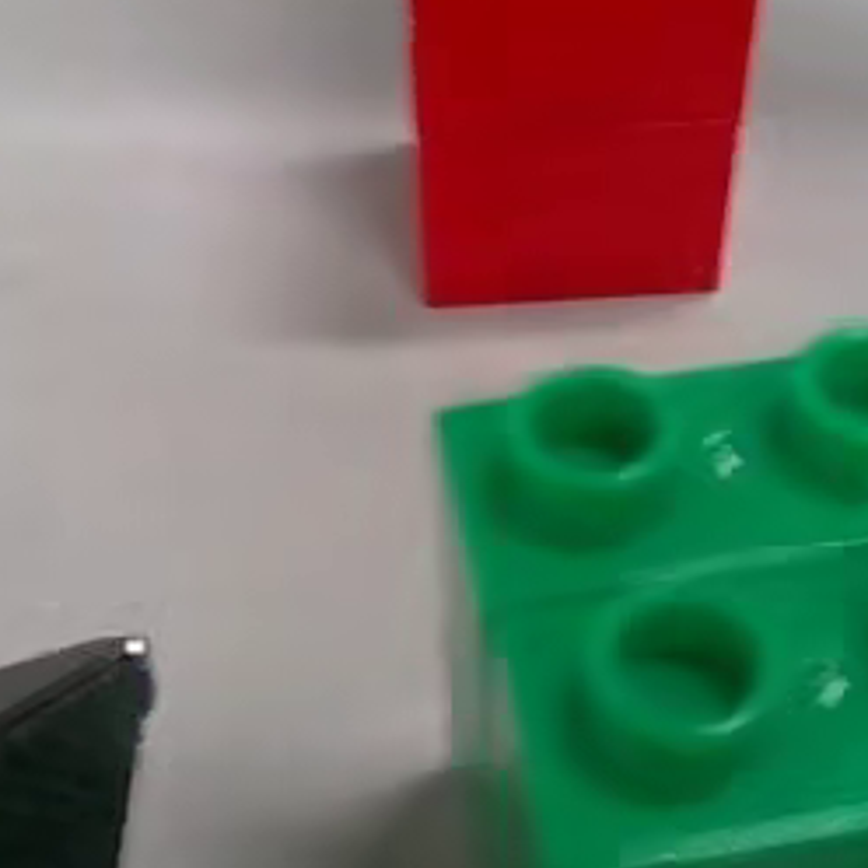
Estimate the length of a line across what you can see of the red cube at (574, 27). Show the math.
True size: about 3.1 cm
Edge pixels: (410, 37), (756, 18)
Apparent size = sqrt((756 - 410)^2 + (37 - 18)^2) = 347 px
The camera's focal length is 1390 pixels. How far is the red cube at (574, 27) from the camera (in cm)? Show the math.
Distance from the camera = focal length * true size / apparent size = 1390 * 3.1 / 347 = 12.4 cm
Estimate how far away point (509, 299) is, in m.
0.139
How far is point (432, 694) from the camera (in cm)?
10.6
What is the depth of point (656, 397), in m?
0.081
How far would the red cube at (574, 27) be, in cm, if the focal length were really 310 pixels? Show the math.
Distance from the camera = focal length * true size / apparent size = 310 * 3.1 / 347 = 2.8 cm
